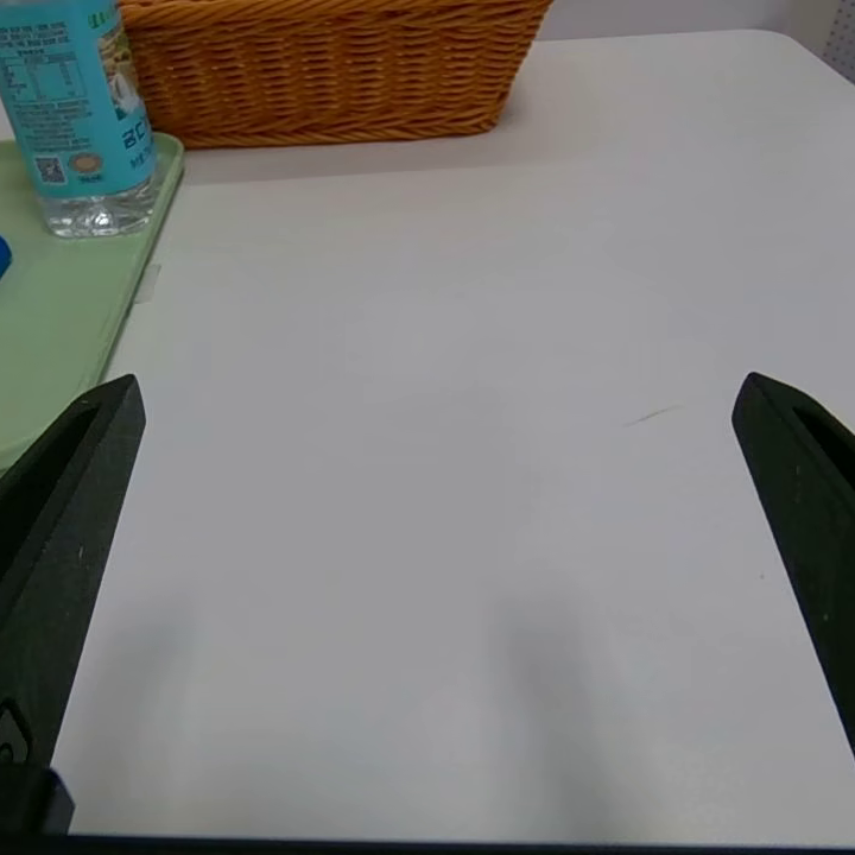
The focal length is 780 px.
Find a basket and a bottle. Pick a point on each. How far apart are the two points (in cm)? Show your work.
Basket: pixel (265, 73), depth ≈ 41.6 cm
Bottle: pixel (55, 43), depth ≈ 31.1 cm
Gap across the image ≈ 8.0 cm
Depth gap = 41.6 - 31.1 = 10.5 cm
Total distance = sqrt(gap across the image^2 + depth gap^2) = sqrt(8.0^2 + 10.5^2) = 13.2 cm
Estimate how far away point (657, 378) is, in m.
0.275
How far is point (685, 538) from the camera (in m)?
0.220
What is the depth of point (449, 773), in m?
0.173
